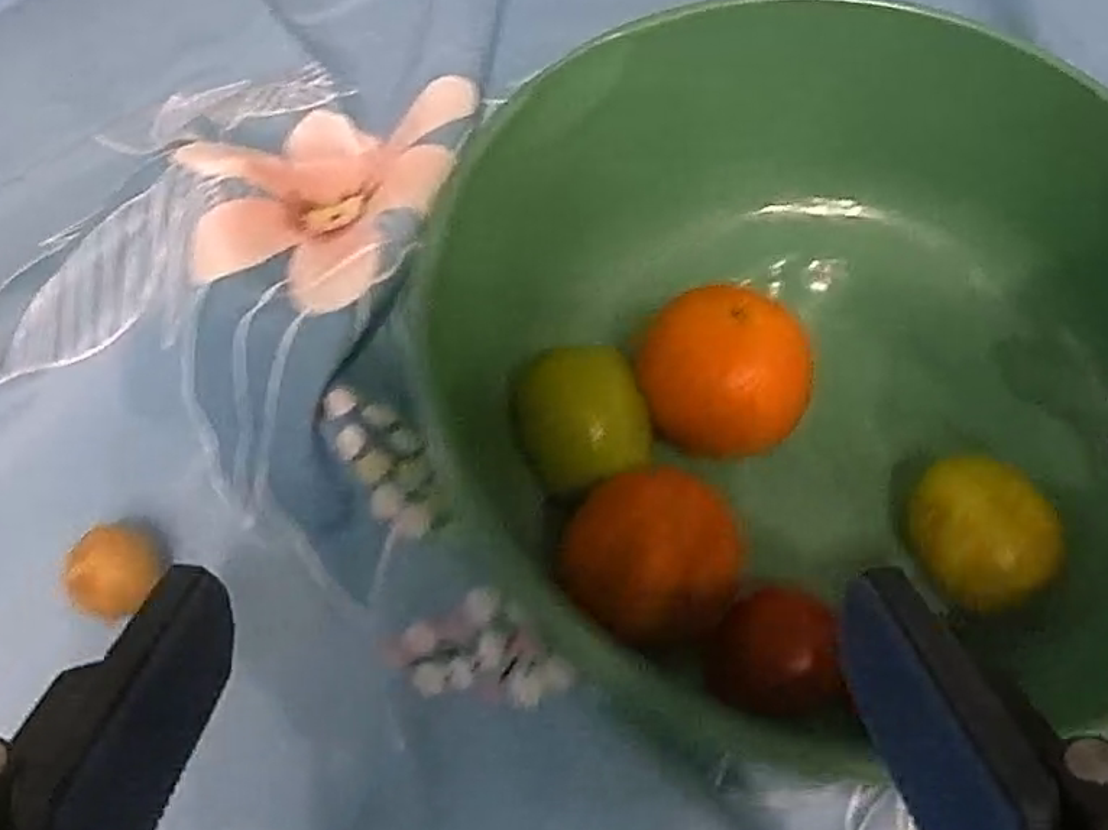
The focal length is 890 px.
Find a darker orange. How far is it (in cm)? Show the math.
Position in the image: (651, 555)
Opposite edges: (583, 499), (725, 611)
Span in the image = sqrt((725 - 583)^2 + (611 - 499)^2) = 181 px
Physical span: about 4.1 cm
Depth = focal length * physical span / span in the image = 890 * 4.1 / 181 = 20.2 cm
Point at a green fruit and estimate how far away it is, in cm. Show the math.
Position in the image: (579, 418)
Opposite edges: (519, 440), (640, 393)
Span in the image = sqrt((640 - 519)^2 + (440 - 393)^2) = 130 px
Physical span: about 3.2 cm
Depth = focal length * physical span / span in the image = 890 * 3.2 / 130 = 21.9 cm
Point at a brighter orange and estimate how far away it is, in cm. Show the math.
Position in the image: (723, 370)
Opposite edges: (642, 393), (812, 350)
Span in the image = sqrt((812 - 642)^2 + (393 - 350)^2) = 175 px
Physical span: about 4.4 cm
Depth = focal length * physical span / span in the image = 890 * 4.4 / 175 = 22.4 cm
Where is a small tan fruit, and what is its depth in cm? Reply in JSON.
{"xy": [113, 570], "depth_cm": 20.5}
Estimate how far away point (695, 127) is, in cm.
24.7
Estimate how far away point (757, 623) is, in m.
0.189
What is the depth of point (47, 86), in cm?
34.4
